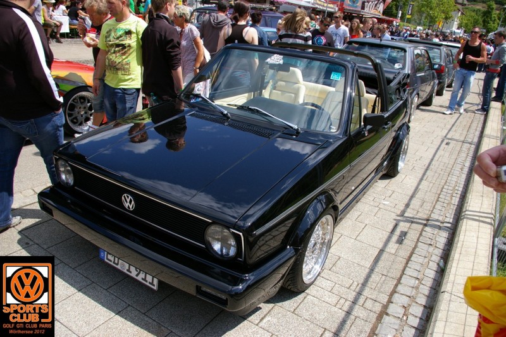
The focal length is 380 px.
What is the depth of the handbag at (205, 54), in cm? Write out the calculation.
Endpoints: (200, 39), (201, 67)
Actual span ≈ 32.2 cm
Span in pixels = √((201 - 200)² + (67 - 39)²) = 28 px
Depth = focal length × actual span / span in pixels = 380 × 32.2 / 28 = 437.0 cm
